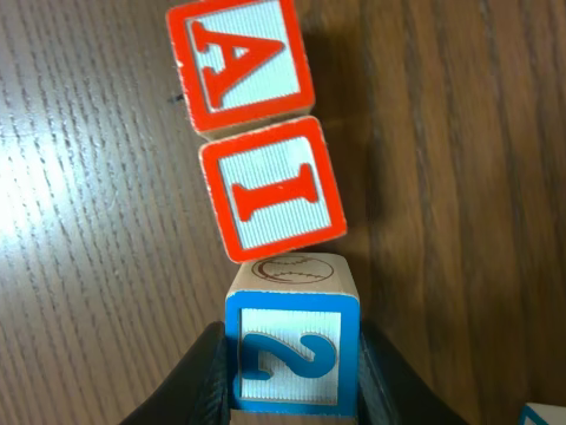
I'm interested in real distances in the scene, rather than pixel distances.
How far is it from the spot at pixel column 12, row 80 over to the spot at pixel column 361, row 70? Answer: about 105 millimeters
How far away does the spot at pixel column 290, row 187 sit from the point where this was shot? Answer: about 86 millimeters
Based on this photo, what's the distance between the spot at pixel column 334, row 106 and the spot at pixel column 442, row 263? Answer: about 60 millimeters
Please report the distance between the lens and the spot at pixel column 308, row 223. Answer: about 87 millimeters
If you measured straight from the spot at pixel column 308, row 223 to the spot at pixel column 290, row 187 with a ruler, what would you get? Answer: about 9 millimeters
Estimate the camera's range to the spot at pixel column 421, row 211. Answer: about 119 millimeters
